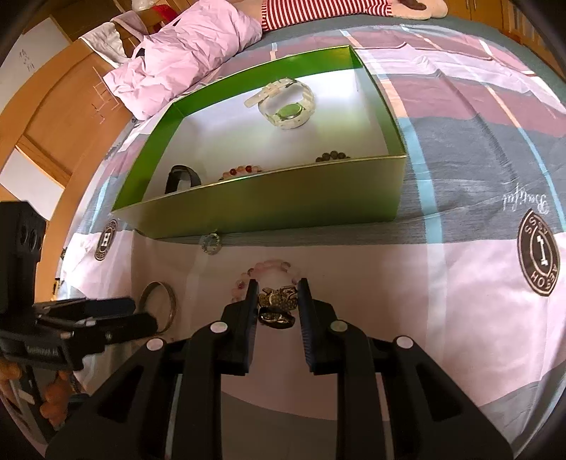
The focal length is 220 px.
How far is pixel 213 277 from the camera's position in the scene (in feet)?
0.627

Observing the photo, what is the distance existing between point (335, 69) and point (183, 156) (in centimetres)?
25.1

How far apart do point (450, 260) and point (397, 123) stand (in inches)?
6.17

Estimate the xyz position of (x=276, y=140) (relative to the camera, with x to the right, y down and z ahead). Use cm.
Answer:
(-0.3, -10.6, 24.2)

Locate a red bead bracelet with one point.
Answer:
(242, 171)

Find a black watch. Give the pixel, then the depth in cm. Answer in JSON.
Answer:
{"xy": [179, 176], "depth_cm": 25.9}

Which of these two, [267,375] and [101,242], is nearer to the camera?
[267,375]

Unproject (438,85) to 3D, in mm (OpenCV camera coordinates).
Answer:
(228, -209, 195)

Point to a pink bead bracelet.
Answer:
(268, 268)

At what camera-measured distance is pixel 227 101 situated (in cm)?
27.3

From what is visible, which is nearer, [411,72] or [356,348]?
[356,348]

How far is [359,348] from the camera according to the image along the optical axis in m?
0.064

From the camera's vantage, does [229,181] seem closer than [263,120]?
Yes

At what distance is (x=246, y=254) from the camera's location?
0.620ft

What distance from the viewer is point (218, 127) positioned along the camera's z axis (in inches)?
12.13

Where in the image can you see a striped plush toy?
(336, 7)

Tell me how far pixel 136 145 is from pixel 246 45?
0.496 meters

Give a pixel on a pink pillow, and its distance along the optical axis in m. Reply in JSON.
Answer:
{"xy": [184, 59], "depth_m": 0.444}

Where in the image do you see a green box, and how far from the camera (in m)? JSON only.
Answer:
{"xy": [276, 212], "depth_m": 0.160}

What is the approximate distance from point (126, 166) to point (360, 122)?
1.622ft

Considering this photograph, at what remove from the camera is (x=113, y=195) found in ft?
1.220

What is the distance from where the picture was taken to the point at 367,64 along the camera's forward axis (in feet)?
0.885

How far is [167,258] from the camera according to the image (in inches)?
8.81
